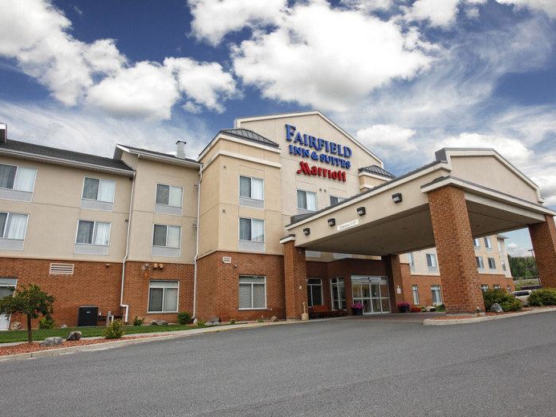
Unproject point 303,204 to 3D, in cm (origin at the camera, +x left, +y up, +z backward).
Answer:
(-177, 25, -2379)

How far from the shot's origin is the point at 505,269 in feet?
136

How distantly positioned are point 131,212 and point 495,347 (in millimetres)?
19461

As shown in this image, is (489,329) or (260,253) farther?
(260,253)

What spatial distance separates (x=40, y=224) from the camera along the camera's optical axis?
62.7 ft

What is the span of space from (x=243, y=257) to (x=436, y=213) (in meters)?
11.3

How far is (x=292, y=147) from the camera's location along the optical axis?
2434 centimetres

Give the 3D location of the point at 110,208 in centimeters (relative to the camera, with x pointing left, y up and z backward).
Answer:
(983, 3, -2113)

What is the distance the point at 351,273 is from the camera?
74.1 ft

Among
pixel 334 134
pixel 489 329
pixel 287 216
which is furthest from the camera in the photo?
pixel 334 134

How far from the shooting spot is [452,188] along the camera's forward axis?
11.4 metres

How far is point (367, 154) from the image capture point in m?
28.8

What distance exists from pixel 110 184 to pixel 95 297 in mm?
6641

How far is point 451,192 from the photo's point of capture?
11241mm

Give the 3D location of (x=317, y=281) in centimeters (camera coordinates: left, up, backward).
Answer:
(-261, -481, -2299)

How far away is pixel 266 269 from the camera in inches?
810

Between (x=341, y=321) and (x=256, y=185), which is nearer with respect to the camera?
(x=341, y=321)

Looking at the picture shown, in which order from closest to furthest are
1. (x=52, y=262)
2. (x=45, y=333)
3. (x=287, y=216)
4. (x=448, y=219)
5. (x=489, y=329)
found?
1. (x=489, y=329)
2. (x=448, y=219)
3. (x=45, y=333)
4. (x=52, y=262)
5. (x=287, y=216)

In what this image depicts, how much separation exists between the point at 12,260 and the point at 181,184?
9399 millimetres

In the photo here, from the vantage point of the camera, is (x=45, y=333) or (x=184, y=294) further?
(x=184, y=294)

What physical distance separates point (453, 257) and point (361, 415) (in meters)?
8.83

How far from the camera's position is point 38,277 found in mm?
18356

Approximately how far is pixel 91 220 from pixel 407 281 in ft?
73.6
